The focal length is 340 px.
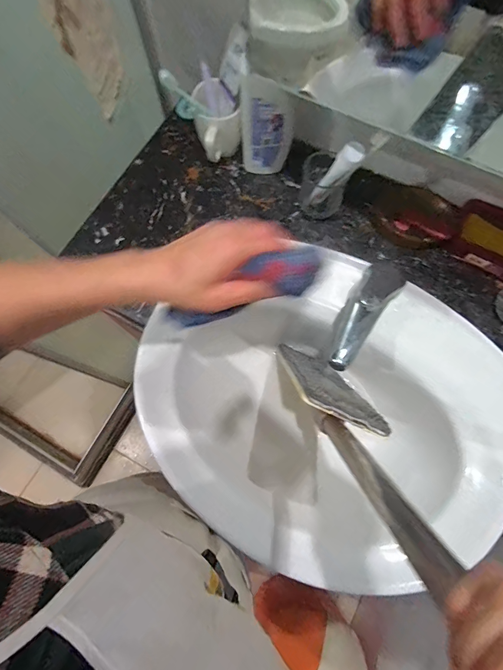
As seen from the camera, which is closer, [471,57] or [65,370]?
[471,57]

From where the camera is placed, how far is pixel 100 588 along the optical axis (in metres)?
0.178

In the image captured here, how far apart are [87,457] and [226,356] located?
89.8 cm

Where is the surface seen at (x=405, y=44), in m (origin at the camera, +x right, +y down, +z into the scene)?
(0.206, -0.389, 0.452)

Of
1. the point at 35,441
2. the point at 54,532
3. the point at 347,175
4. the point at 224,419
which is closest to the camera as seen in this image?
the point at 54,532

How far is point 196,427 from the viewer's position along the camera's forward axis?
1.696 ft

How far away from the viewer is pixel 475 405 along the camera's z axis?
18.96 inches

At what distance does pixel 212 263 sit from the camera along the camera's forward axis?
27.8cm

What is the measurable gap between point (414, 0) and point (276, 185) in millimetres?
287

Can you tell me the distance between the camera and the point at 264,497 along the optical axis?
1.629ft

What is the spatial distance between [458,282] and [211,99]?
1.711 ft

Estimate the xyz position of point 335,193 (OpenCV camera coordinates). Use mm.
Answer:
(136, -230, 549)

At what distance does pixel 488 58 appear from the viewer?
51.7cm

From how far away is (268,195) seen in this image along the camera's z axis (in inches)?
24.13

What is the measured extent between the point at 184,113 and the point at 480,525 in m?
0.831

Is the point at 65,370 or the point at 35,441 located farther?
the point at 65,370

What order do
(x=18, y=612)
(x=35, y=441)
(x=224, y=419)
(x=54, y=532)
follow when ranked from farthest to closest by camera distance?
1. (x=35, y=441)
2. (x=224, y=419)
3. (x=54, y=532)
4. (x=18, y=612)

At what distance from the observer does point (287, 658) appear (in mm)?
857

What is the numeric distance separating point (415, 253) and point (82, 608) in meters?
0.609

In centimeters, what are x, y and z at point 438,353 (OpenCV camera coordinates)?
(27.8, 2.7, 50.5)

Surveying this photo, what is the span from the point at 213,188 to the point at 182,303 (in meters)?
0.409

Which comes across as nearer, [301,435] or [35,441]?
[301,435]

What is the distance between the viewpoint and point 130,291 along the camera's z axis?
280 mm
